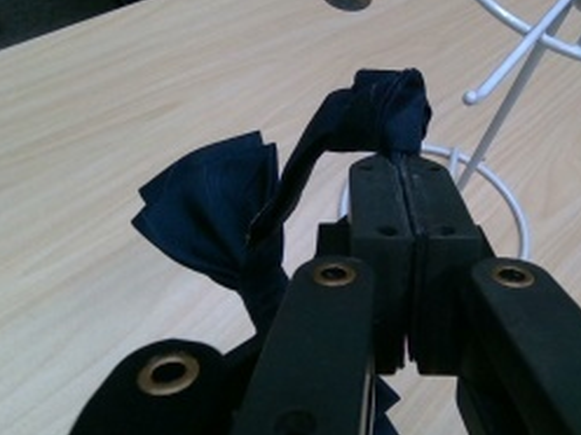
Given the spot at pixel [521, 281] and the spot at pixel [298, 230], return the one closer to the camera. Answer: Between the spot at pixel [298, 230] and the spot at pixel [521, 281], the nearer to the camera turns out to be the spot at pixel [521, 281].
Given the spot at pixel [90, 321] and the spot at pixel [366, 251], return the one closer to the camera. Answer: Between the spot at pixel [366, 251] and the spot at pixel [90, 321], the nearer to the camera turns out to be the spot at pixel [366, 251].
Given the spot at pixel [202, 143] and the spot at pixel [404, 218], return the one closer to the camera. Answer: Between the spot at pixel [404, 218] and the spot at pixel [202, 143], the nearer to the camera turns out to be the spot at pixel [404, 218].
Tell me how far into the scene the spot at pixel [359, 225] sits, measured from the camera. Answer: The distance from the camera to the spot at pixel [359, 225] is 87 mm.
How far does the spot at pixel [90, 321] sit from the spot at pixel [202, 143]? Answer: Going straight from the spot at pixel [202, 143] to the spot at pixel [90, 321] covers 141 mm.
Could you tell me how far apart the spot at pixel [359, 225] and the spot at pixel [521, 281] really are? Answer: Measured point to point, the spot at pixel [359, 225] and the spot at pixel [521, 281] are 28 mm apart.
